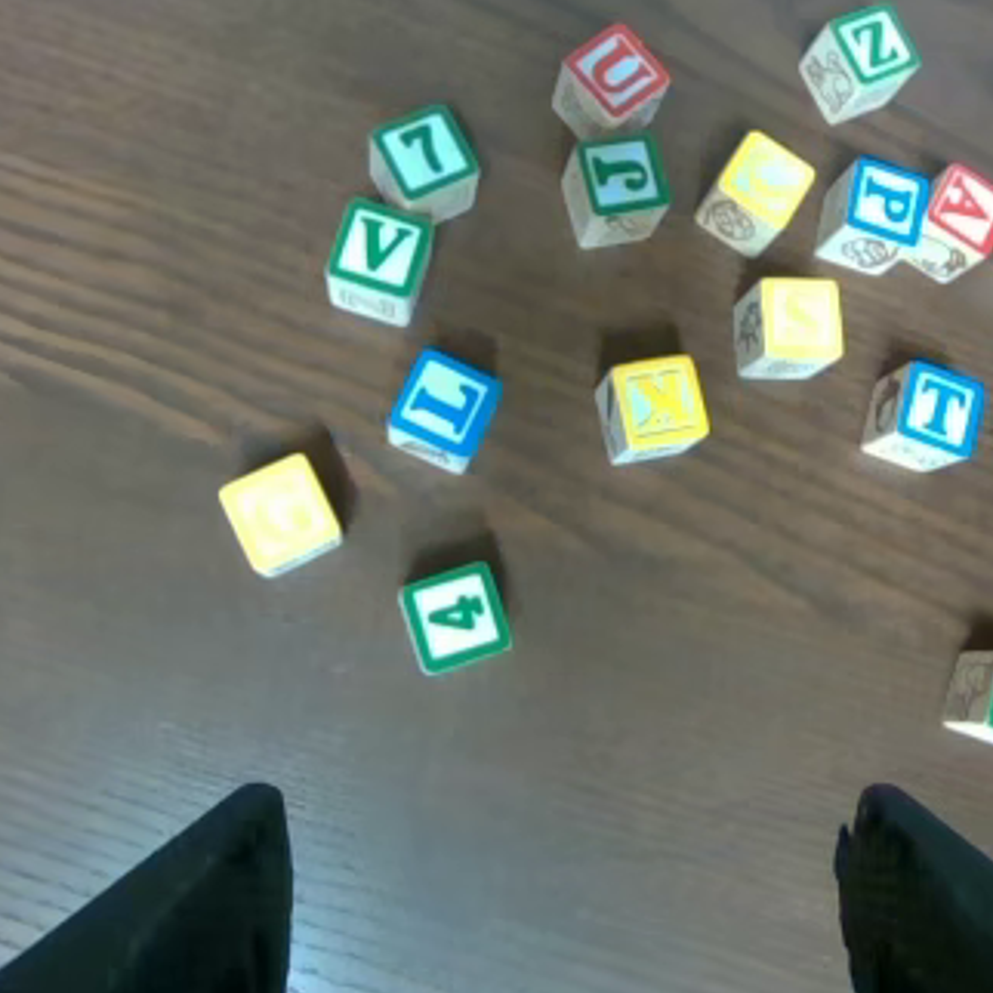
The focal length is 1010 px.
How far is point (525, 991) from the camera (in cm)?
34.1
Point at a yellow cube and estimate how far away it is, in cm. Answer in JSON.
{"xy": [276, 501], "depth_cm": 32.4}
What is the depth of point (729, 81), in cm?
41.2
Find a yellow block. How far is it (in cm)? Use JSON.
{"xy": [769, 177], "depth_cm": 37.3}
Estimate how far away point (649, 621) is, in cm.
37.0
